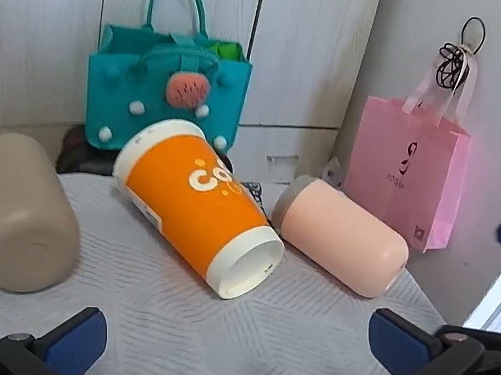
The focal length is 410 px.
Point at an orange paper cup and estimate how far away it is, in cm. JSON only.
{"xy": [198, 210], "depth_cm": 28.0}
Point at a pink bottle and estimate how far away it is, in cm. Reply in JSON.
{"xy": [341, 242], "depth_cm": 31.4}
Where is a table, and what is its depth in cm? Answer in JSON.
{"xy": [174, 344], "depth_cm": 24.7}
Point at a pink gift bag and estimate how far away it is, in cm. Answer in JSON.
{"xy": [407, 168], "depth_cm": 81.9}
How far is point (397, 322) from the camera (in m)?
0.123
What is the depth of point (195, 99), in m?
0.683
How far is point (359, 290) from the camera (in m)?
0.314
